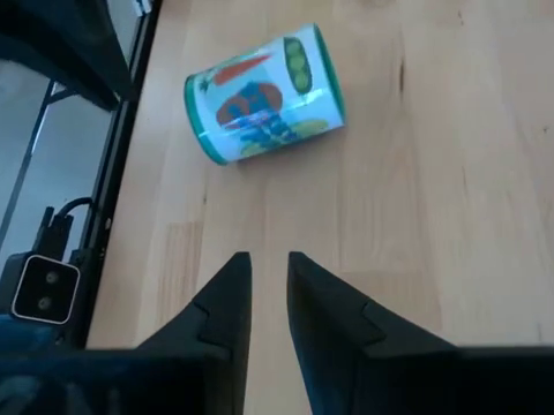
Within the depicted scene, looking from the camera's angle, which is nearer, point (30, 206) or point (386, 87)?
point (386, 87)

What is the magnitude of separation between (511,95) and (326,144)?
3.98 inches

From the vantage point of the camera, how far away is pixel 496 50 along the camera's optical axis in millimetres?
225

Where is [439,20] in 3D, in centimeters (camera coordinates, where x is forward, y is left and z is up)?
(24.8, -10.3, 12.0)

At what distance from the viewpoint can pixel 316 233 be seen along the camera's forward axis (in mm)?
223

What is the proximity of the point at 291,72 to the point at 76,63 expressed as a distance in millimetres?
123

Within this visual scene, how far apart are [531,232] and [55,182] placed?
166.7 cm

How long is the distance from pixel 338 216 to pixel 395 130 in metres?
0.062

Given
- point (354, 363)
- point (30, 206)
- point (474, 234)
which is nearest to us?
point (354, 363)

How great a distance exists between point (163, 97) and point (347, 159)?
0.638 ft

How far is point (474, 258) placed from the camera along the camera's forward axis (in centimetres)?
18.7

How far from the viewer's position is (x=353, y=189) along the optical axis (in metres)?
0.225

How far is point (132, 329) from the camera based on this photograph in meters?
0.249

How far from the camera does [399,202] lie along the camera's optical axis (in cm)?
21.1

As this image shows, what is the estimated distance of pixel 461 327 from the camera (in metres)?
0.178

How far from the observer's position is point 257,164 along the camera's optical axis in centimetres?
26.1

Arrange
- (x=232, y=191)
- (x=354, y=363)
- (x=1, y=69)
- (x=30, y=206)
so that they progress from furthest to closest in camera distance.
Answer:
(x=1, y=69) → (x=30, y=206) → (x=232, y=191) → (x=354, y=363)

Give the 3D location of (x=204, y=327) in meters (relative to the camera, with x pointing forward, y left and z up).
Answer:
(0.060, 0.012, -0.020)

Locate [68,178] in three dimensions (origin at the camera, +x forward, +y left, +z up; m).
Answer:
(1.450, 0.856, 0.121)

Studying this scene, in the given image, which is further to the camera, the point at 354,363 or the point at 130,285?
the point at 130,285

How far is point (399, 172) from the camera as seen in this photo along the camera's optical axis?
218mm

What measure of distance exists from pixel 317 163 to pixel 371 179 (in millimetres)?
36

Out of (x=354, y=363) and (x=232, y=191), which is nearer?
(x=354, y=363)
